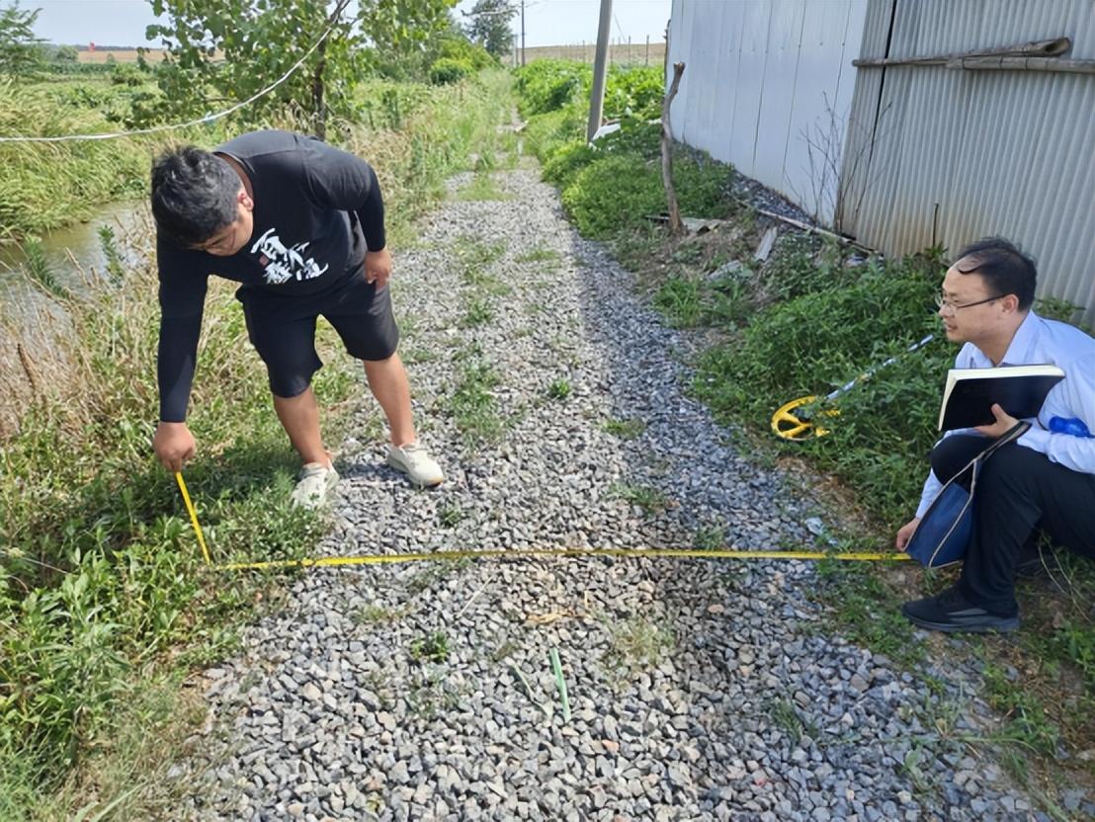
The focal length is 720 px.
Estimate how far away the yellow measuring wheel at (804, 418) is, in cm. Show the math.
Endpoints: (770, 426), (839, 410)
Real size ≈ 39.1 cm
Size in the image = √((839 − 770)² + (426 − 410)²) = 71 px
Distance from the camera = focal length × real size / size in the image = 720 × 39.1 / 71 = 396.5 cm
